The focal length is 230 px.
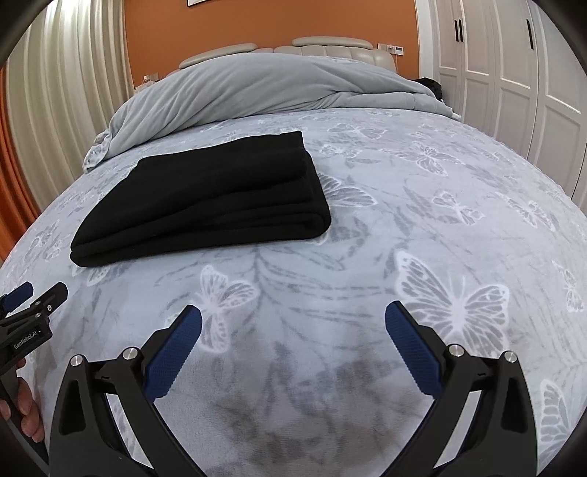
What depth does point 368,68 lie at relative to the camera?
831mm

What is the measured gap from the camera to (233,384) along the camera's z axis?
10.9 centimetres

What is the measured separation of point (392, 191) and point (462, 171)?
0.612 feet

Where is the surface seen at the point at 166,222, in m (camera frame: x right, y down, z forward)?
(-0.115, -0.015, 0.184)

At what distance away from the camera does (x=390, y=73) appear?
2.925 feet

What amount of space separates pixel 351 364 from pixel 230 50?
6.462ft

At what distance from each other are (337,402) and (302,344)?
1.68 inches

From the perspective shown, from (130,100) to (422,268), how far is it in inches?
44.68

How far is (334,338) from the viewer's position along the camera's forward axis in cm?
12.8

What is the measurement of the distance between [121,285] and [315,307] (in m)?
0.186

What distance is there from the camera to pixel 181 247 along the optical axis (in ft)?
0.644

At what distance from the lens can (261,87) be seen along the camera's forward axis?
670 millimetres

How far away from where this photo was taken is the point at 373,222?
20.9cm

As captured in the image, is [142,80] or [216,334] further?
[142,80]

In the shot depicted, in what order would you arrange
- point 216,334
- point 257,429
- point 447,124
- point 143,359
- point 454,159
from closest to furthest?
1. point 143,359
2. point 257,429
3. point 216,334
4. point 454,159
5. point 447,124

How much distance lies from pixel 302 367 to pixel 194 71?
0.950m

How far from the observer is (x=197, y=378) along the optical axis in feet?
0.365

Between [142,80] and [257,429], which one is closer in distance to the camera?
[257,429]

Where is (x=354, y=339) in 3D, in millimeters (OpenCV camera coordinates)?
(38, 62, 125)

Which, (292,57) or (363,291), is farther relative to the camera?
(292,57)

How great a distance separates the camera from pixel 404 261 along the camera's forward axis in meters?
0.168

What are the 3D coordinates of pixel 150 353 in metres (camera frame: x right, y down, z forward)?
(-0.054, 0.044, 0.066)

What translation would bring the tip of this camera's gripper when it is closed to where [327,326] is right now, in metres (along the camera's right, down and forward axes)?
(0.021, 0.019, 0.006)

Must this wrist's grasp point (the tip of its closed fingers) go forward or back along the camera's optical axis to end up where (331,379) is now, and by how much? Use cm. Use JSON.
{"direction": "back", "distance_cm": 2.1}

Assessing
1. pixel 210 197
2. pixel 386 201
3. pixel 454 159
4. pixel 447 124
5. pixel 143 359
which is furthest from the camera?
pixel 447 124

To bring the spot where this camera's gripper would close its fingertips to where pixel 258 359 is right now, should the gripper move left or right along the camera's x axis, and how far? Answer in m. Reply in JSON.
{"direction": "left", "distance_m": 0.022}

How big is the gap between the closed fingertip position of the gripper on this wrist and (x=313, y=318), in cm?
2.3
